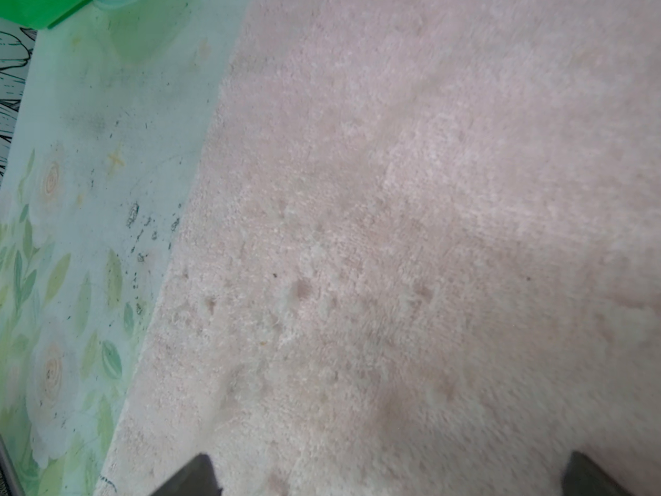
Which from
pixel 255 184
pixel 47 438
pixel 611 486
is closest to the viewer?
pixel 611 486

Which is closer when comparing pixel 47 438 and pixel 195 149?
pixel 195 149

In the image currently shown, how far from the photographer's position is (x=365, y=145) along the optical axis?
14.9 cm

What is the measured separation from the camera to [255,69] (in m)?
0.207

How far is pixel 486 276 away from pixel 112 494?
266mm

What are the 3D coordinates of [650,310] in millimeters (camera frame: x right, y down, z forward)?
(82, 15, 78)

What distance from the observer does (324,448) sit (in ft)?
0.453

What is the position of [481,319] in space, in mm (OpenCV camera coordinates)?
(49, 22, 106)

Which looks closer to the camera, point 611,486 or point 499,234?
point 611,486

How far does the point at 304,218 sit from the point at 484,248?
0.084 m

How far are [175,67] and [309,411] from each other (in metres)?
0.233

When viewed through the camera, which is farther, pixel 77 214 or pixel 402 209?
pixel 77 214

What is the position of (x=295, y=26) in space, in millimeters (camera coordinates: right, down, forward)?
(-15, -104, 191)

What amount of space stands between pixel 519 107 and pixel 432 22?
0.052 meters

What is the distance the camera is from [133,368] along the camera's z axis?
0.245 m

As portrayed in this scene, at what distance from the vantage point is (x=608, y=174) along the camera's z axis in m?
0.089

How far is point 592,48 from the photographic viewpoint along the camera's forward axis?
97 mm

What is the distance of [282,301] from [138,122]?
0.664 ft

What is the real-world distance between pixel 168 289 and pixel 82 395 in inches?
5.05

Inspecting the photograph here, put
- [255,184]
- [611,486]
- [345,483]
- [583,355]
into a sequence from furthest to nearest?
[255,184], [345,483], [583,355], [611,486]

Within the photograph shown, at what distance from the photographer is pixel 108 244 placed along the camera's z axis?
0.296m

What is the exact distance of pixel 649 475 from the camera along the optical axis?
2.84 inches

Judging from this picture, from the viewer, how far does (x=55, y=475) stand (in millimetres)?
299
